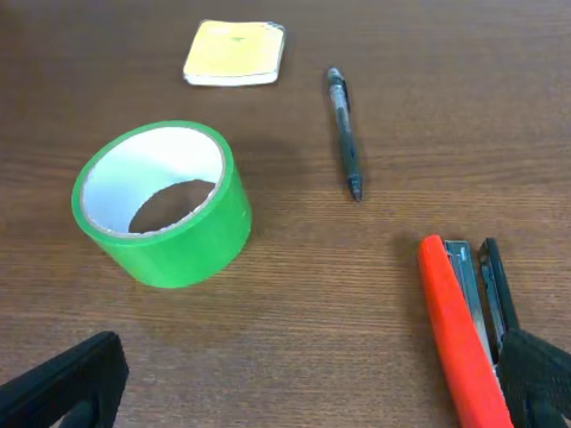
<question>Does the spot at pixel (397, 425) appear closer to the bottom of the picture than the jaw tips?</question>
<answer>yes</answer>
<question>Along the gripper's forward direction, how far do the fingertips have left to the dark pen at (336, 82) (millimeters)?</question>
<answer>261 millimeters</answer>
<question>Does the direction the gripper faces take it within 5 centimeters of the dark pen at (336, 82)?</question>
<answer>yes</answer>
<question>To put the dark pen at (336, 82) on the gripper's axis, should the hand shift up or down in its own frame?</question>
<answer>up</answer>
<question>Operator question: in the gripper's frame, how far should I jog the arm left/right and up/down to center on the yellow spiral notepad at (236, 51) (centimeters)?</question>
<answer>7.3 centimeters to the left and 5.2 centimeters up</answer>
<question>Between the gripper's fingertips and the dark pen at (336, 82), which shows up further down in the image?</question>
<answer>the gripper's fingertips</answer>
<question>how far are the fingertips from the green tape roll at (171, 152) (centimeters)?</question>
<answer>19.1 centimeters</answer>
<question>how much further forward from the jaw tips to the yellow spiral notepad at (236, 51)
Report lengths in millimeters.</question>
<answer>304 millimeters</answer>
